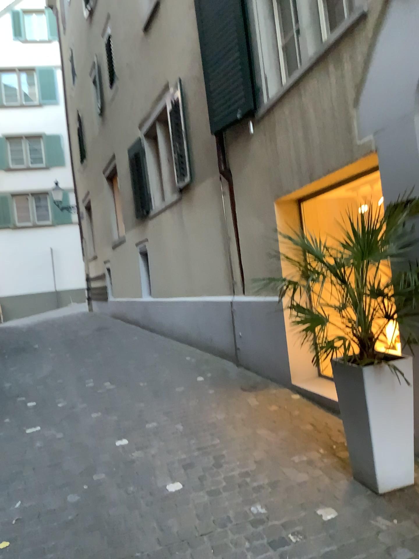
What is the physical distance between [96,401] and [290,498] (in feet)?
8.62

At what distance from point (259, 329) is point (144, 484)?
231 cm

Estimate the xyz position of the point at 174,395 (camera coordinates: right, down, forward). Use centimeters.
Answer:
(-34, 120, 459)

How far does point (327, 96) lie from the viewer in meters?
3.38

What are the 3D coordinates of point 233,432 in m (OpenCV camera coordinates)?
(0.19, 1.20, 3.51)

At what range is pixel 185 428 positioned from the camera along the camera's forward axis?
12.1 feet

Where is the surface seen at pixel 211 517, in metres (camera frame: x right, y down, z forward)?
(0.02, 1.27, 2.42)

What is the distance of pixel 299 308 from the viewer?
8.75 feet

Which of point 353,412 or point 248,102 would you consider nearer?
point 353,412

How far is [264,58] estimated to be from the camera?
4.52 m

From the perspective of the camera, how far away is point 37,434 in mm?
3938

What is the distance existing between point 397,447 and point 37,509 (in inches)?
81.6

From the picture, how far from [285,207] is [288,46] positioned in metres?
1.49

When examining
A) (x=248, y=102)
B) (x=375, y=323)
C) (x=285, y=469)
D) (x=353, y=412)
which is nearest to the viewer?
(x=375, y=323)

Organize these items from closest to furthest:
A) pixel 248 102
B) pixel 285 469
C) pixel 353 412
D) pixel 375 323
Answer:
pixel 375 323 < pixel 353 412 < pixel 285 469 < pixel 248 102

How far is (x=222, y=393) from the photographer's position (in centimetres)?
453

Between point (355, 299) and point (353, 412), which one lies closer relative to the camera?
point (355, 299)

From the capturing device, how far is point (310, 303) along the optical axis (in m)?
2.61

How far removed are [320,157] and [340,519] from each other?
8.20ft

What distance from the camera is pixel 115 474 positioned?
3045 millimetres

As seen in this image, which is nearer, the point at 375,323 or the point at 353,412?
the point at 375,323

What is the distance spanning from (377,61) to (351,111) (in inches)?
15.7

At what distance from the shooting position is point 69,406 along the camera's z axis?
4598 millimetres
